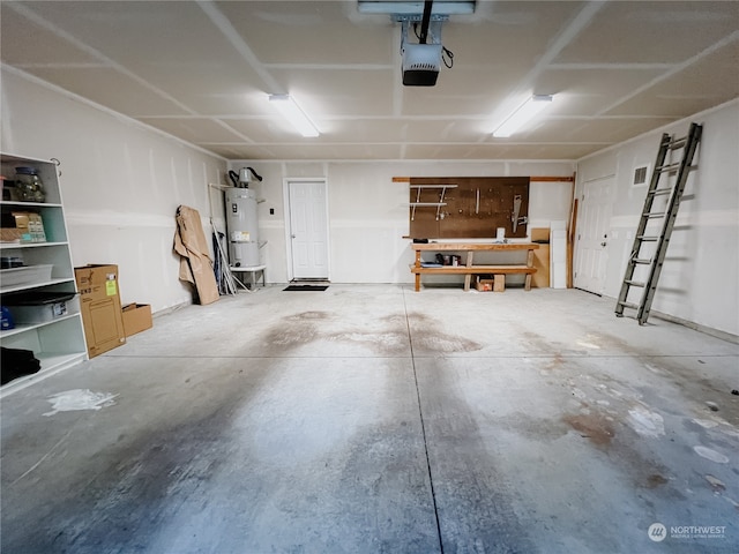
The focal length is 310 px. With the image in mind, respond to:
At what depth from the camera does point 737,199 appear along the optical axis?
316 centimetres

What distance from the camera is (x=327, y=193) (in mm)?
6234

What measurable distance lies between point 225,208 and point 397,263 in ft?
11.6

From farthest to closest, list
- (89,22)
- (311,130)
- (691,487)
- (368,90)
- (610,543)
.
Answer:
1. (311,130)
2. (368,90)
3. (89,22)
4. (691,487)
5. (610,543)

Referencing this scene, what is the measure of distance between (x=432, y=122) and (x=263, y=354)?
332cm

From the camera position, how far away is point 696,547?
1175 mm

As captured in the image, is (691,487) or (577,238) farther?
(577,238)

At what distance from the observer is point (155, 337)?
3441mm

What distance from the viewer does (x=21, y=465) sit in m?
1.59

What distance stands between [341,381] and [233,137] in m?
3.95

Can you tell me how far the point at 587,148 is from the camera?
5.11 metres

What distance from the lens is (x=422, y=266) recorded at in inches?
229

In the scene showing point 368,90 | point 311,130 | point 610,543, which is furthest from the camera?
point 311,130

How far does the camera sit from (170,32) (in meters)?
2.04

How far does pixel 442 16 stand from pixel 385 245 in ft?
15.2

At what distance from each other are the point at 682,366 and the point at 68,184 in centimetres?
580

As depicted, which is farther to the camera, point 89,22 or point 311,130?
point 311,130

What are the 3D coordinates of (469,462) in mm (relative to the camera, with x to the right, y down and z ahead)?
(514, 954, 1599)

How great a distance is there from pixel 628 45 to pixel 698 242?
8.81ft

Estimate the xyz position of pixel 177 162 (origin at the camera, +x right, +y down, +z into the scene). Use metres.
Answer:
(-2.84, -1.70, 4.59)

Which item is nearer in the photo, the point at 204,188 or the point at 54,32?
the point at 54,32

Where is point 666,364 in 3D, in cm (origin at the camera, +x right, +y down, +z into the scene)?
(255, 75, 266)

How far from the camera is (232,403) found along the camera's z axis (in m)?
2.15
